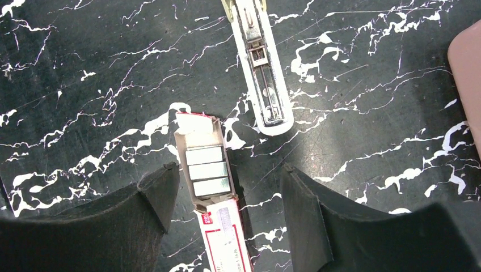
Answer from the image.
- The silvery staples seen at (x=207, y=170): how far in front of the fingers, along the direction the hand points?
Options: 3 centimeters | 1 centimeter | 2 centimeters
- 3 centimeters
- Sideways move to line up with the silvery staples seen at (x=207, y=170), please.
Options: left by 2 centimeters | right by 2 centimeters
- left by 2 centimeters
